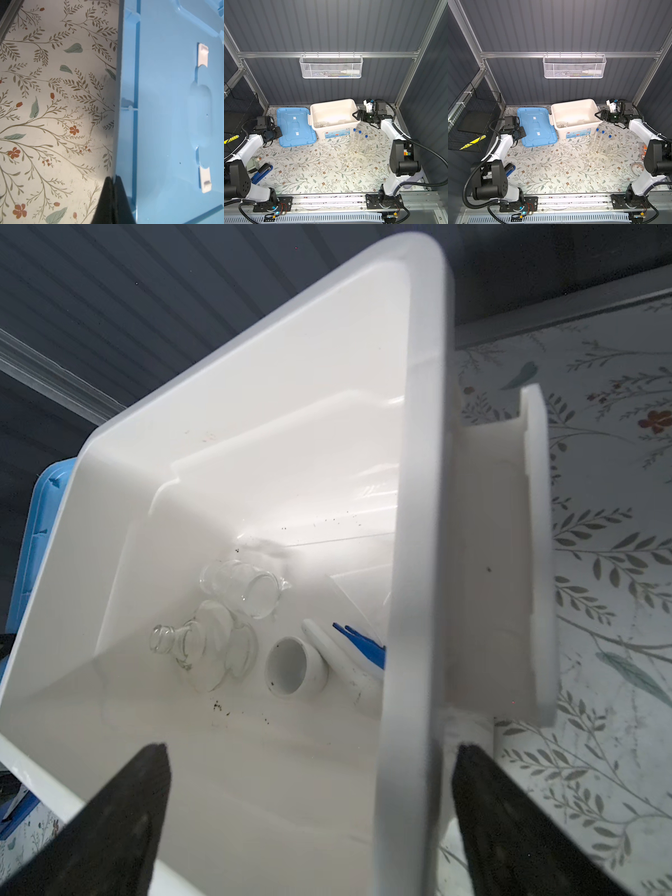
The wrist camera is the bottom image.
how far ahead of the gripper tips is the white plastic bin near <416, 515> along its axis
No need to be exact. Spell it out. Thirty-six millimetres
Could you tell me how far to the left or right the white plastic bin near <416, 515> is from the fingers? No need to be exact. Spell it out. Thirty millimetres to the right
